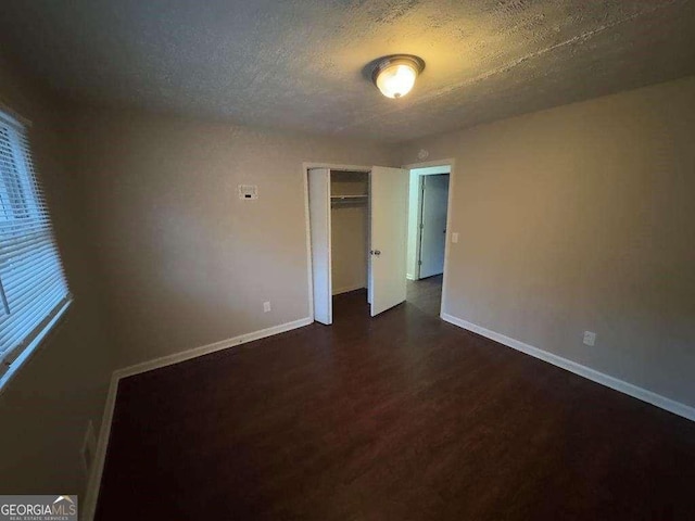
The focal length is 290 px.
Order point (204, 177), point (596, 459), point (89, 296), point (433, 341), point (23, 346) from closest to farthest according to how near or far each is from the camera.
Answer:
1. point (23, 346)
2. point (596, 459)
3. point (89, 296)
4. point (204, 177)
5. point (433, 341)

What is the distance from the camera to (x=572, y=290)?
2451mm

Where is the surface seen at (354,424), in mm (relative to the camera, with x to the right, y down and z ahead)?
(48, 1125, 1959)

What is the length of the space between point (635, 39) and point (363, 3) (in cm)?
133

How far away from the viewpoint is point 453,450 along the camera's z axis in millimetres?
1743

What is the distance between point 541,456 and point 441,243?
13.6ft

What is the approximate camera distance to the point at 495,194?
9.48 feet

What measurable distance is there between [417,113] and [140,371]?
3.34 meters

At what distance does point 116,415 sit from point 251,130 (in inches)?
102

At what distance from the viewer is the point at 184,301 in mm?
2689

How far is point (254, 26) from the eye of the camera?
47.1 inches

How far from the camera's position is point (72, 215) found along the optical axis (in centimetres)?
203

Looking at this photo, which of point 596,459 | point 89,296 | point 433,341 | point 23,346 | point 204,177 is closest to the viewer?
point 23,346

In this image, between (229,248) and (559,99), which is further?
(229,248)

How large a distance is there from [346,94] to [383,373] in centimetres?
223

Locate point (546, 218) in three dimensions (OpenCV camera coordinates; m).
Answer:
(1.77, -0.37, 2.54)

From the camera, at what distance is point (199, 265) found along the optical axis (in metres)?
2.71

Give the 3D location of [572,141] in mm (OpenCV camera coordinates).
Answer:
(1816, -958, 2309)

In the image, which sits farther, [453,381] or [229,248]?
[229,248]

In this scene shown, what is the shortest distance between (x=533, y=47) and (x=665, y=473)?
2406 mm

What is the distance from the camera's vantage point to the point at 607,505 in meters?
1.44

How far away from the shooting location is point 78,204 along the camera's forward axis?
2.15 meters

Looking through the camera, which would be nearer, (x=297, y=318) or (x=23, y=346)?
(x=23, y=346)
